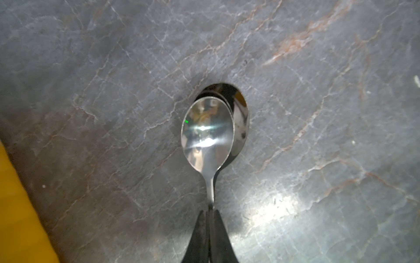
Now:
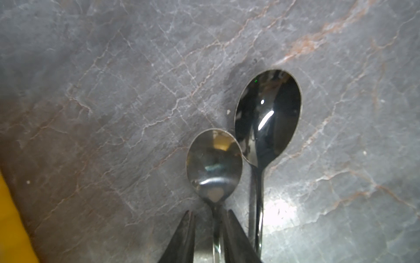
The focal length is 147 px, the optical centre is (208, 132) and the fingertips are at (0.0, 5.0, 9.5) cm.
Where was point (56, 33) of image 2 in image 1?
[61, 49]
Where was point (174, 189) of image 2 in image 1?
[176, 185]
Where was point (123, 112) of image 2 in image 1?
[126, 117]
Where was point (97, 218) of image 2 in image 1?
[107, 215]
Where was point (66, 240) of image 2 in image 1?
[81, 237]
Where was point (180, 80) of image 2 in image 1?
[176, 85]
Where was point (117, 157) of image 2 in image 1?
[123, 159]
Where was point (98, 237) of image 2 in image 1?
[109, 233]
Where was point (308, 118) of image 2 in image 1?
[298, 112]
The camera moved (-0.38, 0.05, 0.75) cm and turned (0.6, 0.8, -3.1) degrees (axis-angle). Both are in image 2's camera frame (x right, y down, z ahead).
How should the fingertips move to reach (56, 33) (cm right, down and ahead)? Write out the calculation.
Match in image 1: (61, 49)
Lens distortion: small
Corrected for the turn = (61, 49) rotated by (-0.6, -0.8, 3.1) degrees = (62, 42)
Shift in y = 42 − 33 = 9 px, too small to triangulate
Estimated depth ≈ 9.6 cm
Right of the camera ≈ -9.9 cm
Down from the camera ≈ -6.1 cm
Offset = (right, down, depth) − fingertips = (-9.9, -6.1, 9.6) − (0.0, 5.0, 9.5) = (-9.9, -11.1, 0.1) cm
Between the fingers? no
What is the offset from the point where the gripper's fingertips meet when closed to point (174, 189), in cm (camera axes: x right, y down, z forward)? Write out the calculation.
Match in image 1: (176, 185)
Lens distortion: small
Corrected for the turn = (176, 185) rotated by (-0.6, -0.8, 3.1) degrees = (171, 185)
Shift in y = 185 − 189 = -4 px, too small to triangulate
Estimated depth ≈ 9.8 cm
Right of the camera ≈ -2.2 cm
Down from the camera ≈ 3.5 cm
Offset = (right, down, depth) − fingertips = (-2.2, 3.5, 9.8) − (0.0, 5.0, 9.5) = (-2.2, -1.5, 0.3) cm
Between the fingers? maybe
